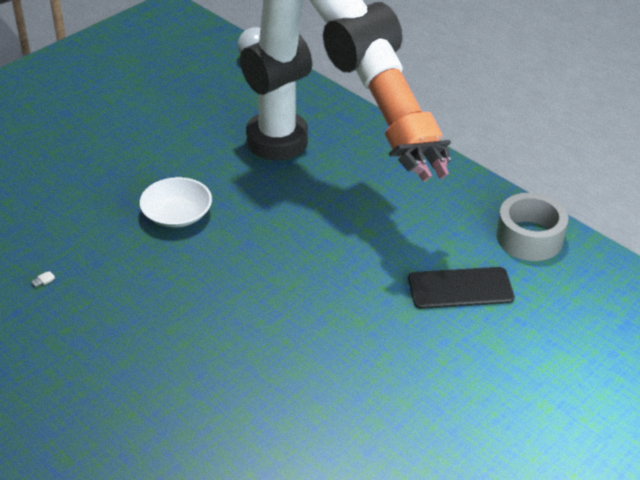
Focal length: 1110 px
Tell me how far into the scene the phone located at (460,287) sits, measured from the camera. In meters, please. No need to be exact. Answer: 1.6 m.
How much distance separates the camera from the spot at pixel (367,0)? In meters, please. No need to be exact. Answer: 3.9 m.
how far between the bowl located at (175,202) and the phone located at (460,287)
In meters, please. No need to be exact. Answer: 0.5 m.
